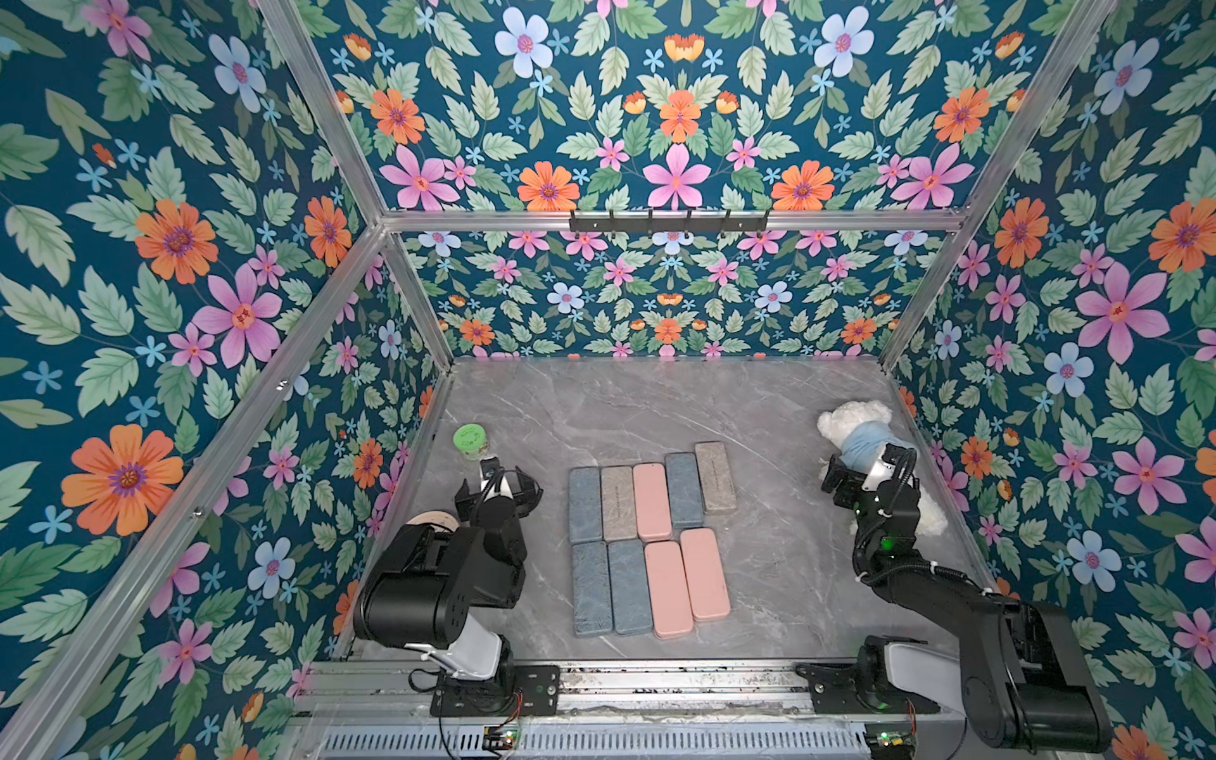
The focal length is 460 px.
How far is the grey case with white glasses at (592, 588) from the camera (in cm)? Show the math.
Physical span ≈ 15.6 cm
Opposite edges: (590, 542), (594, 634)
Apparent span = √((594 − 590)² + (634 − 542)²) = 92 px
Distance from the camera = focal length × physical span ÷ apparent span = 460 × 15.6 ÷ 92 = 78.0 cm
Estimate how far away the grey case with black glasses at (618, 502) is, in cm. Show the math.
Physical span ≈ 15.8 cm
Opposite edges: (616, 465), (619, 540)
Apparent span = √((619 − 616)² + (540 − 465)²) = 75 px
Distance from the camera = focal length × physical span ÷ apparent span = 460 × 15.8 ÷ 75 = 96.9 cm
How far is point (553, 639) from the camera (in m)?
0.81
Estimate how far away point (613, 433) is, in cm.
107.5
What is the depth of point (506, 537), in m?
0.72
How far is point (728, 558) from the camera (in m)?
0.89
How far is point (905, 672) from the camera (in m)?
0.61
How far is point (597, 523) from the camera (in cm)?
90.6
